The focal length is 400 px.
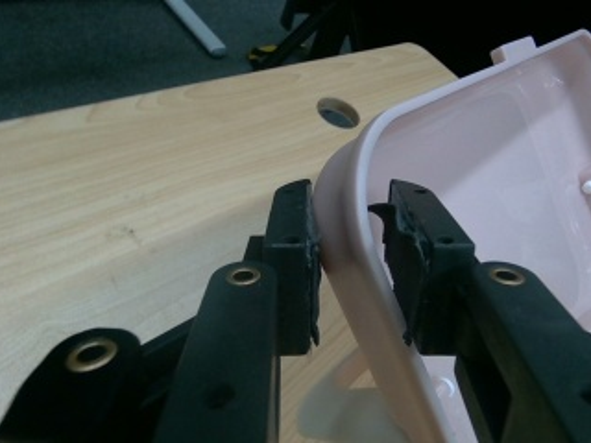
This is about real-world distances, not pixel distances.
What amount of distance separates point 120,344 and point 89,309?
209mm

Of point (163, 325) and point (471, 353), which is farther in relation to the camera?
point (163, 325)

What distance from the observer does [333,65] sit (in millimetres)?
486

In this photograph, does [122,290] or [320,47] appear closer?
[122,290]

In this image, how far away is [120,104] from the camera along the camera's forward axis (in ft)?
1.15

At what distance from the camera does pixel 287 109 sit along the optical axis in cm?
41.0

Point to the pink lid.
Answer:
(521, 185)

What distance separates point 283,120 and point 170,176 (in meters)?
0.13

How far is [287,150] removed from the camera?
0.37m

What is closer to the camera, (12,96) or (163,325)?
(163,325)

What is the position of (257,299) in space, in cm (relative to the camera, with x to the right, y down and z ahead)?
(-0.6, 1.4, 7.0)

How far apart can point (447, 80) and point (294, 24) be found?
1.14 m

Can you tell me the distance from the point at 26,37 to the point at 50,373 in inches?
62.16

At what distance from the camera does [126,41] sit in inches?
55.49

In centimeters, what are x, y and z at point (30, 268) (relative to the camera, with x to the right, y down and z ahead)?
(-16.0, 2.9, 25.2)

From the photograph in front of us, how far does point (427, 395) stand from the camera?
0.321 ft

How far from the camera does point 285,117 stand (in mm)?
402

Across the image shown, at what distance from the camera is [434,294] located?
0.08 metres
